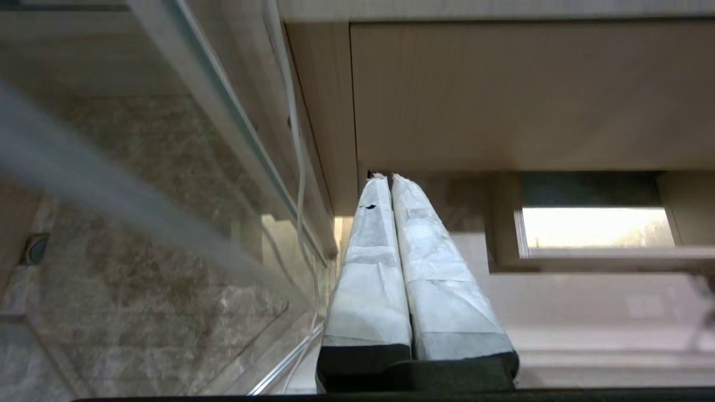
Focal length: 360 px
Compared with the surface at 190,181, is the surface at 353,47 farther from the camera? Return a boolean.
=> false
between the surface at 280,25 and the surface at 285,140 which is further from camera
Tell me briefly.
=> the surface at 285,140
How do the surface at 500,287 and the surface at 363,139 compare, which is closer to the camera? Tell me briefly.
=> The surface at 363,139, I think.
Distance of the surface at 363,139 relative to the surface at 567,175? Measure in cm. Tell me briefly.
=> Best guess: 57.0 cm.
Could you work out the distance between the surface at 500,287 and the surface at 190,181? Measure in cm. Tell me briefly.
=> That's roughly 84.1 cm.
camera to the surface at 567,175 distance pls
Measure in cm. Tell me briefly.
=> Roughly 81.6 cm.
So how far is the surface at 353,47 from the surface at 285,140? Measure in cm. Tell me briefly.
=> approx 12.4 cm
